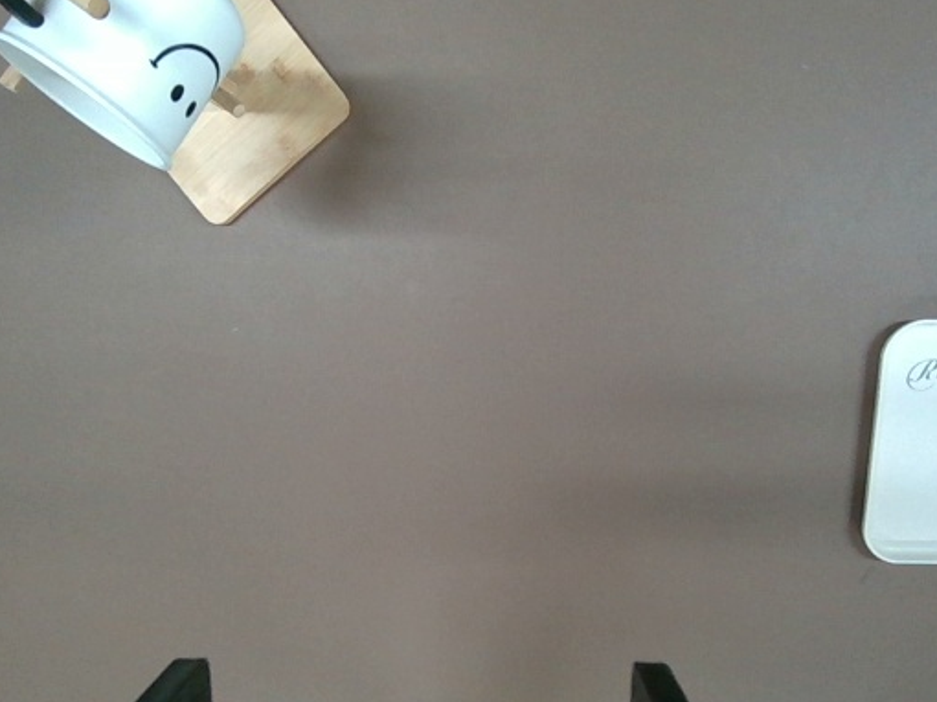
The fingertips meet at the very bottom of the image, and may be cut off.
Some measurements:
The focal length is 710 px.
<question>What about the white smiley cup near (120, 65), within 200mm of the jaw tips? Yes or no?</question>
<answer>No.</answer>
